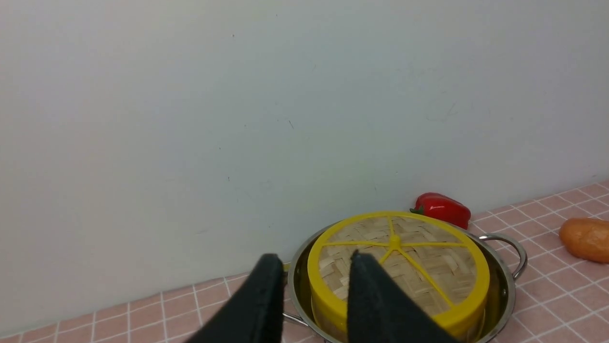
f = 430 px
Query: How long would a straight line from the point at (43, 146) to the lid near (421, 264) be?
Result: roughly 47.4 cm
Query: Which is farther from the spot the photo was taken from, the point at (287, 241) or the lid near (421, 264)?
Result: the point at (287, 241)
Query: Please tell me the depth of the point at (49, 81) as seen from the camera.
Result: roughly 49.7 cm
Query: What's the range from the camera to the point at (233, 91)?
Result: roughly 56.6 cm
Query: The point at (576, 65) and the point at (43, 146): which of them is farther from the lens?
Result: the point at (576, 65)
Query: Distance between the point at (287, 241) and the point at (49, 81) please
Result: roughly 39.2 cm
